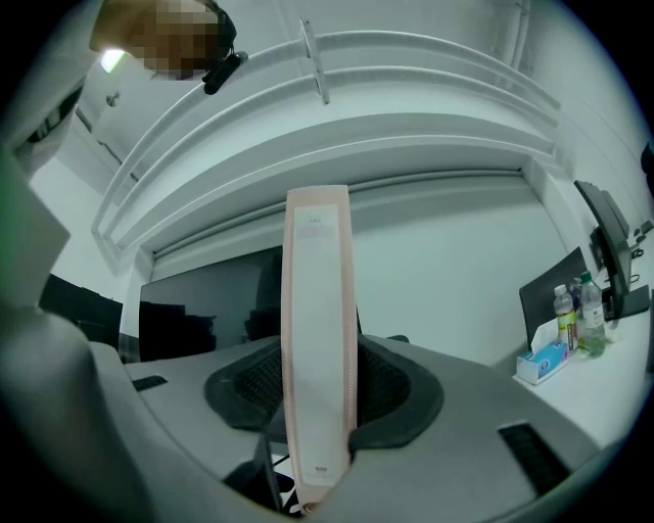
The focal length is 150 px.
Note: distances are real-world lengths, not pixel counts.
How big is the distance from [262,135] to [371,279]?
0.944m

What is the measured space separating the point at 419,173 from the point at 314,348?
3.497ft

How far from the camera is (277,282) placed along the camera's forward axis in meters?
0.252

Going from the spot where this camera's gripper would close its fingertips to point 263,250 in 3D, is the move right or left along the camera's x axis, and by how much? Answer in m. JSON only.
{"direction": "left", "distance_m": 0.110}

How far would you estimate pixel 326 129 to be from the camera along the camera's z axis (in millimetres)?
704

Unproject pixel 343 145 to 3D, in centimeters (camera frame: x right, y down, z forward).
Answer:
(10.0, -61.6, 72.2)

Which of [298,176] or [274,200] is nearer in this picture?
[298,176]

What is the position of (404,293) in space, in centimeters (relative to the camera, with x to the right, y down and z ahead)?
(32.7, 14.3, 59.1)

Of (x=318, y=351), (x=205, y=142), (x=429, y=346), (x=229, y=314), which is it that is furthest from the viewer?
(x=205, y=142)

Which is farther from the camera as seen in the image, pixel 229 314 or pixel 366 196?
pixel 366 196

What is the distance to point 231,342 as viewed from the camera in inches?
9.11

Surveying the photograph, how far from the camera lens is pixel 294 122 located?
25.58 inches

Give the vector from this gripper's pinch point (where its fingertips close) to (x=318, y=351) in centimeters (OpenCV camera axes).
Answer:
(0.3, 0.5, -1.8)

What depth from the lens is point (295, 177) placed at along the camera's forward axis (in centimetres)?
76.0

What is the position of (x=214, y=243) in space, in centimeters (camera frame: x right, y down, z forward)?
(-76.4, -10.7, 92.5)

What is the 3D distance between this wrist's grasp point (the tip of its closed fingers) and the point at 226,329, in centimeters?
23.4

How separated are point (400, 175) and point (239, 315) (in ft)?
3.289

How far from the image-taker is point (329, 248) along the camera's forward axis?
0.100 metres

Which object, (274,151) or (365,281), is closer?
(365,281)

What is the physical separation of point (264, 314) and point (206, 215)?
99.5 centimetres

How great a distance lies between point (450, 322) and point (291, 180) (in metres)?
1.009

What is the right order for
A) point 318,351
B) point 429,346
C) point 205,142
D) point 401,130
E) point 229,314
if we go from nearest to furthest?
point 318,351 → point 229,314 → point 429,346 → point 205,142 → point 401,130

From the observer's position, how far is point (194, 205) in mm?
814

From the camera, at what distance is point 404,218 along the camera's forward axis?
2.353 ft

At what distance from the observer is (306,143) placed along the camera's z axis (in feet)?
2.501

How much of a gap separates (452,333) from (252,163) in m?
1.346

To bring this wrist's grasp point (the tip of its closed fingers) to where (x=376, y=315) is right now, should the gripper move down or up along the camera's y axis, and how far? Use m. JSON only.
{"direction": "down", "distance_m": 0.173}
